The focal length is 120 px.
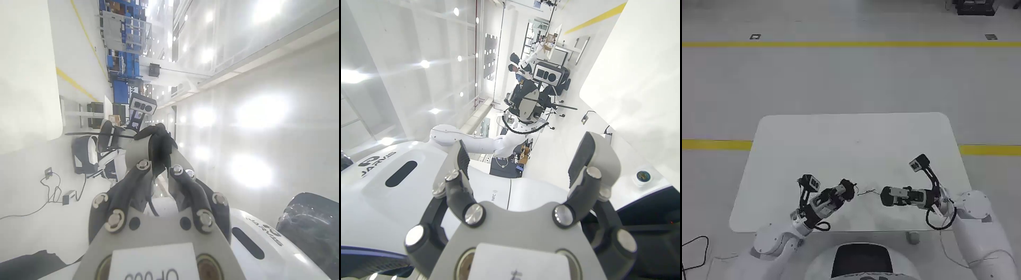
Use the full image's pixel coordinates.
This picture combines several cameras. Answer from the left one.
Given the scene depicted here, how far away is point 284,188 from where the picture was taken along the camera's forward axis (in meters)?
3.430

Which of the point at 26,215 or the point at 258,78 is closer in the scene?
the point at 26,215

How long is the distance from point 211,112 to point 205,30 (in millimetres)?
3407

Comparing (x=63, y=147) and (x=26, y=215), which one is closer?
(x=26, y=215)

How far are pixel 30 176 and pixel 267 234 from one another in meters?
1.779

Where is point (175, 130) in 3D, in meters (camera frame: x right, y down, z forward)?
(0.764, -0.560, 7.218)

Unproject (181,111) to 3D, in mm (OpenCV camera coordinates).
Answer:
(1068, -1600, 6879)

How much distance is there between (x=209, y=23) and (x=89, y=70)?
510.0 cm

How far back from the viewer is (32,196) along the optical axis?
1.168m

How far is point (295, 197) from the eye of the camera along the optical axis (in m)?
0.430

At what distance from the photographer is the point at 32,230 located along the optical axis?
1157 mm

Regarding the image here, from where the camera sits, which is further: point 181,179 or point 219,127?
point 219,127

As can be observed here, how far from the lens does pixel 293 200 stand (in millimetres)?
426

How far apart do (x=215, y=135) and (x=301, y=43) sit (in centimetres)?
326.5

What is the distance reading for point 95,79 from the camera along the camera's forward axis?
337.6 centimetres

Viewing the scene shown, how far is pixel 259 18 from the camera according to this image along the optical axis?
329.2cm

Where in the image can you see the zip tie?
(79, 134)

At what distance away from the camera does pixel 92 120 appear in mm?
2755
